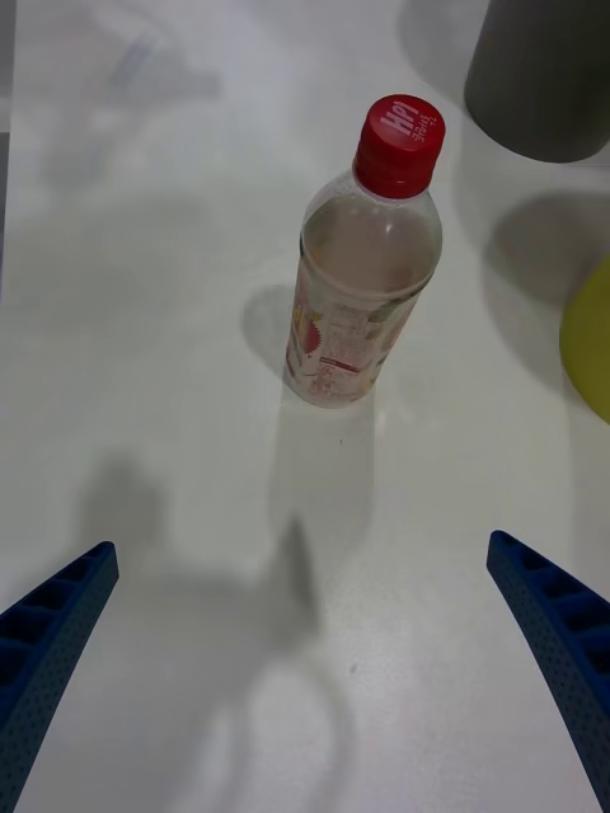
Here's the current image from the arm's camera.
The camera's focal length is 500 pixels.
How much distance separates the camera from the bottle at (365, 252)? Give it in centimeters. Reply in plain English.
Its depth is about 21.3cm.
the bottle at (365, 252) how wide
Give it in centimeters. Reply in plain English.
Around 6.4cm across.
